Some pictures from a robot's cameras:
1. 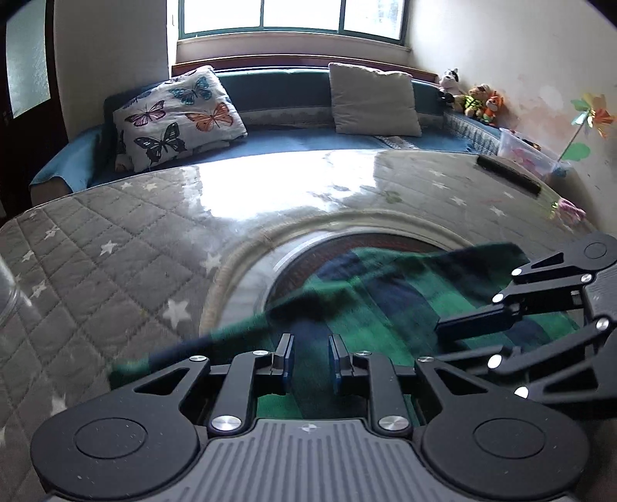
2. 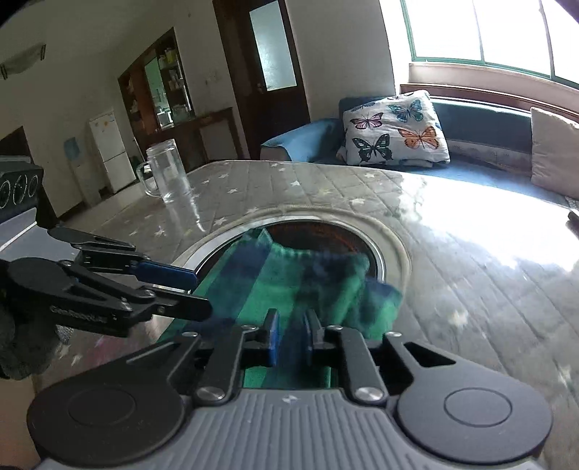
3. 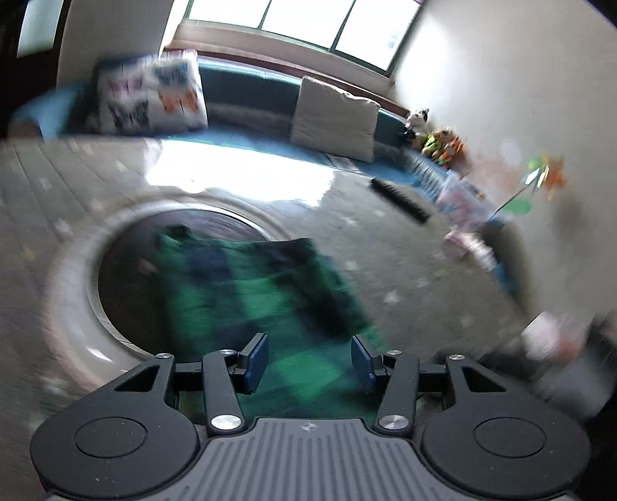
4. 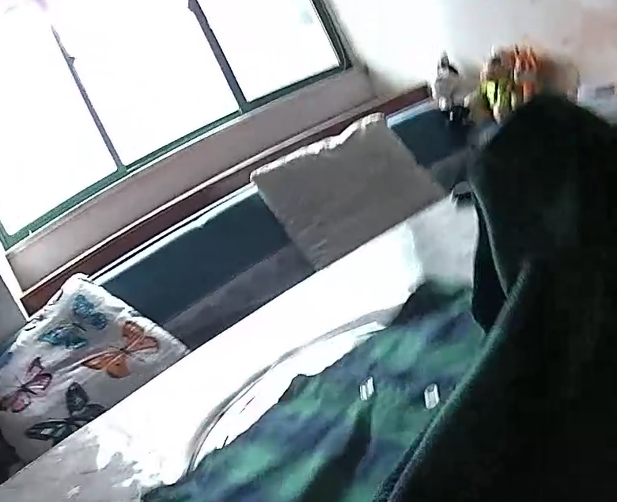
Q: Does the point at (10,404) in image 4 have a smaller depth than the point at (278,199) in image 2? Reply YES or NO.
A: NO.
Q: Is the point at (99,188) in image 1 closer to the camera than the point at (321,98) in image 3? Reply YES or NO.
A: YES.
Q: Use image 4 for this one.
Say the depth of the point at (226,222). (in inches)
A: 83.1
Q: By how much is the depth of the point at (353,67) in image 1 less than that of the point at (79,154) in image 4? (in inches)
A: 53.1
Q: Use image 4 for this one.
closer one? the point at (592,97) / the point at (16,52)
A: point at (592,97)
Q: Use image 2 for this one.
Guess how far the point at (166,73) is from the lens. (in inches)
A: 111.4
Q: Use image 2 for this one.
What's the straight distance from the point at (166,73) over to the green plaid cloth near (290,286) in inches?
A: 156.9
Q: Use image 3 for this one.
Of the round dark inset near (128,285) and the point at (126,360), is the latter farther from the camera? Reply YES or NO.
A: NO.
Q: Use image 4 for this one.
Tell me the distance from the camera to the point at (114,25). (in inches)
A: 108.2
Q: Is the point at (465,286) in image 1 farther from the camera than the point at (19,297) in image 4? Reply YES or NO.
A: NO.
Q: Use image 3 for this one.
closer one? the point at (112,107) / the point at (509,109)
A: point at (112,107)
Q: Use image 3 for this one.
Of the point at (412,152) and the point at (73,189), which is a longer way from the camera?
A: point at (412,152)
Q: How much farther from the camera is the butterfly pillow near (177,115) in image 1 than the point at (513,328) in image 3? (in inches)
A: 26.3
